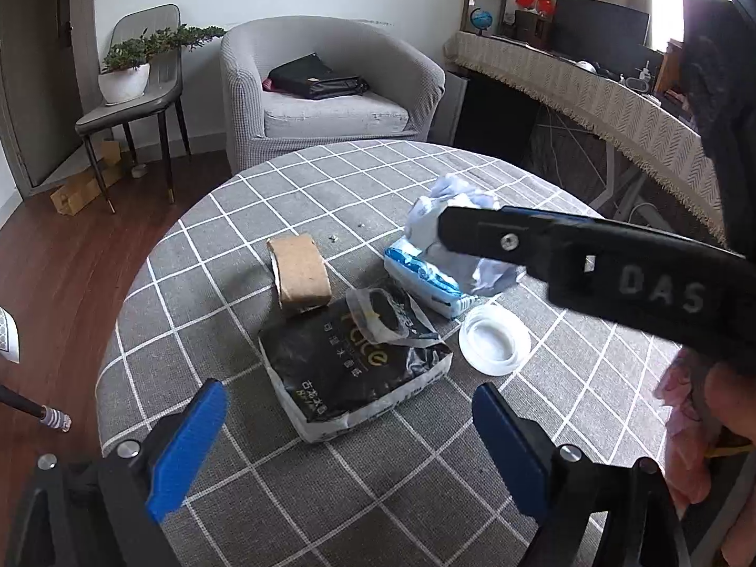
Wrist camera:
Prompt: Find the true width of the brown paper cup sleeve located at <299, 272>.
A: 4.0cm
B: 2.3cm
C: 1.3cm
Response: B

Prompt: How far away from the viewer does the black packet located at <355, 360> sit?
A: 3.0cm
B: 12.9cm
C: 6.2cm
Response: B

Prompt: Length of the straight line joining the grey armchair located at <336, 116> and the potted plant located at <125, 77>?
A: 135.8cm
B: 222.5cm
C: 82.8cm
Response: C

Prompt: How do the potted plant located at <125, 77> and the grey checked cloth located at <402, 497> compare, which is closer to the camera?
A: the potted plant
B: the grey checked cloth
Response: B

